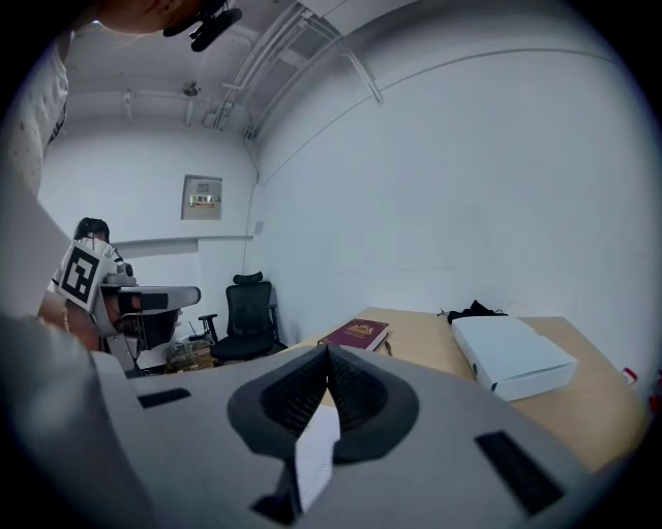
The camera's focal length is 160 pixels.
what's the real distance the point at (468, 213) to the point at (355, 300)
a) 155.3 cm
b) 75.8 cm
b)
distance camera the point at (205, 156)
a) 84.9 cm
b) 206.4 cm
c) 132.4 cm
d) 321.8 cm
c)
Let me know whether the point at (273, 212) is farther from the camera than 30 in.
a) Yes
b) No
a)
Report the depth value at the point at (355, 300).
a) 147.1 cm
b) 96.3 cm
b)
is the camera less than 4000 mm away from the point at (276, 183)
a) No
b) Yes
b)
